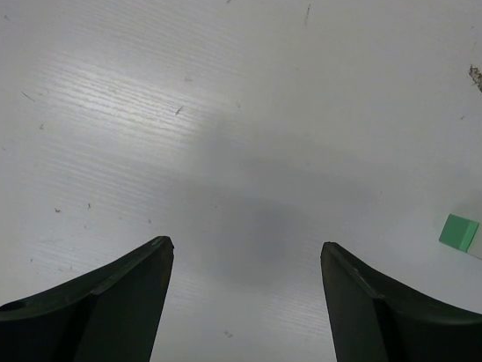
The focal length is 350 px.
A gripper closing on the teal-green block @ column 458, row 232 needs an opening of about 1 in.
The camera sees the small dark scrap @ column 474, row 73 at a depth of 12 in.
